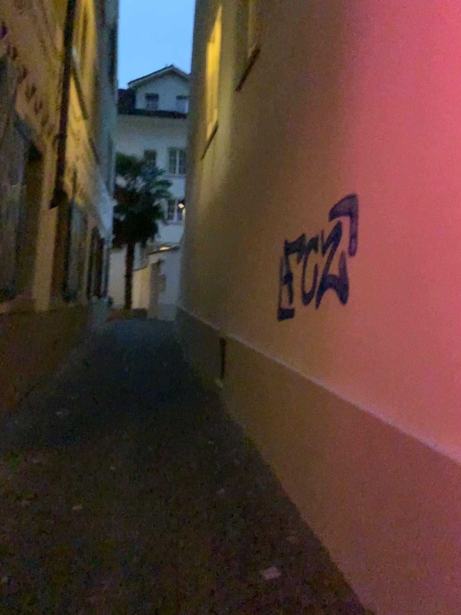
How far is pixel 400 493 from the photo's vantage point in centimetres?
207

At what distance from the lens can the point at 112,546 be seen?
9.38 ft

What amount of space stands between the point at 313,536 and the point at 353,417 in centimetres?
80

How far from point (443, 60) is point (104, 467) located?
3.30 m

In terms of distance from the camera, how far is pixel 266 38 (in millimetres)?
4779

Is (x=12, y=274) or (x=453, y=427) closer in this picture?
(x=453, y=427)

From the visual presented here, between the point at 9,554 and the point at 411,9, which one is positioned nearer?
the point at 411,9

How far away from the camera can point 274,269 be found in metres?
4.19

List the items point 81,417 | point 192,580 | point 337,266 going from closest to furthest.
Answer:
point 192,580
point 337,266
point 81,417

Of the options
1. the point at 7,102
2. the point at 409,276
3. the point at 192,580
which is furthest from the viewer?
the point at 7,102

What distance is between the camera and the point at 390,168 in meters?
2.34

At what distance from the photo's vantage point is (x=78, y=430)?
475 centimetres

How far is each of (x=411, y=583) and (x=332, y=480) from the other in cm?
85

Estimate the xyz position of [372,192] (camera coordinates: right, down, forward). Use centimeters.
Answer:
(65, -53, 254)

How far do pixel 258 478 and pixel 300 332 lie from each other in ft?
3.52

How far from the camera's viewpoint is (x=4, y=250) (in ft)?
13.4

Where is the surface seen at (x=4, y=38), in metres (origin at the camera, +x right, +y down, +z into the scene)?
(-1.56, -1.85, 3.81)

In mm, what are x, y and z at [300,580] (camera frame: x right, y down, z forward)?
(315, 1228, 2550)

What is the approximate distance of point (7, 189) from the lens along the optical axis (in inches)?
155

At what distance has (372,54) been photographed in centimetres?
258

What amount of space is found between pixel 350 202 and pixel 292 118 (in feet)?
4.47

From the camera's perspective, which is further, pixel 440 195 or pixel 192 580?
pixel 192 580

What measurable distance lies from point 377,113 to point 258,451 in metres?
2.71
